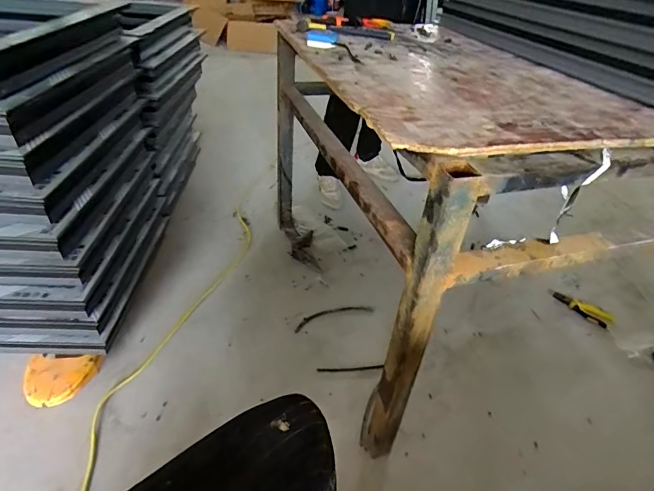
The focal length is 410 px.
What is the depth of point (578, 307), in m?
1.40
